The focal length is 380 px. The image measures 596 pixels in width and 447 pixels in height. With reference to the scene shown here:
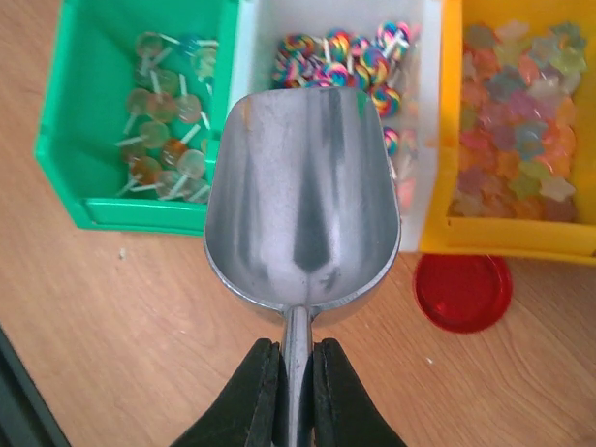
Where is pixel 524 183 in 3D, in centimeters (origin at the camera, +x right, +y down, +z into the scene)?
(15.9, -2.8, 26.6)

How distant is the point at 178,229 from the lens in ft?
0.863

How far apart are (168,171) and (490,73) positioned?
0.825ft

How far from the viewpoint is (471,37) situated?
27.2cm

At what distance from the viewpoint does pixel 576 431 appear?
0.819 ft

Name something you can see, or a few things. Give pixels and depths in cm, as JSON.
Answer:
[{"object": "red round lid", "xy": [463, 292], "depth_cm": 26.7}, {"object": "empty silver scoop", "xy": [303, 203], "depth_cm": 11.0}, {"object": "yellow bin", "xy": [449, 187], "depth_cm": 21.0}]

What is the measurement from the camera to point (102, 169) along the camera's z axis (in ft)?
0.925

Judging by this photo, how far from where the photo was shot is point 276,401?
0.076 metres

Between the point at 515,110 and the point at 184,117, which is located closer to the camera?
the point at 515,110

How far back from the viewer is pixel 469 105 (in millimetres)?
273

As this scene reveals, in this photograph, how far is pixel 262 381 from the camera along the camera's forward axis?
0.232 feet

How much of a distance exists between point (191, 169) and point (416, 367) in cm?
22.0

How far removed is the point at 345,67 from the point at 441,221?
5.42 inches

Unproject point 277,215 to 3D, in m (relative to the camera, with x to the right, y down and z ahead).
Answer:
(-0.006, -0.002, 0.109)

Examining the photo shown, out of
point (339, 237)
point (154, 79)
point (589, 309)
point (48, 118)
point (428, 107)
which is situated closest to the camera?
point (339, 237)

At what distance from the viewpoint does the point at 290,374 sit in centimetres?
7.9

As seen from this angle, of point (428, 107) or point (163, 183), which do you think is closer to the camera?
point (428, 107)

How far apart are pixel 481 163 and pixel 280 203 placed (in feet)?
0.700
